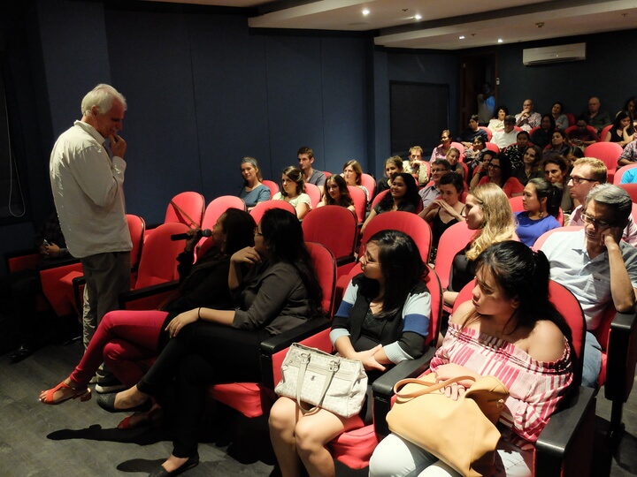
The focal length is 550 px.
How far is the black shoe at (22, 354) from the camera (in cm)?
369.9
